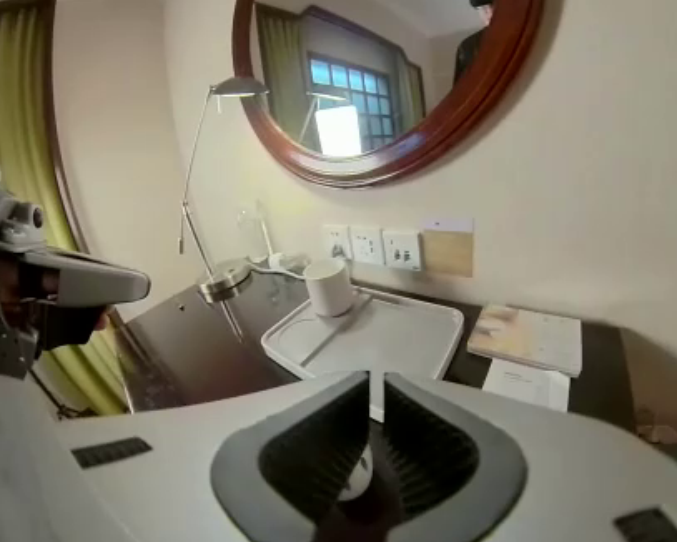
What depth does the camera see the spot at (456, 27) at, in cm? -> 24.9 centimetres
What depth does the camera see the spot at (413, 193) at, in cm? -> 45.1 centimetres
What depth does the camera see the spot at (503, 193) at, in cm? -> 33.7 centimetres
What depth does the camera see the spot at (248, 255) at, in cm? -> 90.0 centimetres
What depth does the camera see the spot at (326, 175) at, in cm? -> 54.5 centimetres
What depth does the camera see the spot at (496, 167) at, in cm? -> 32.6 centimetres
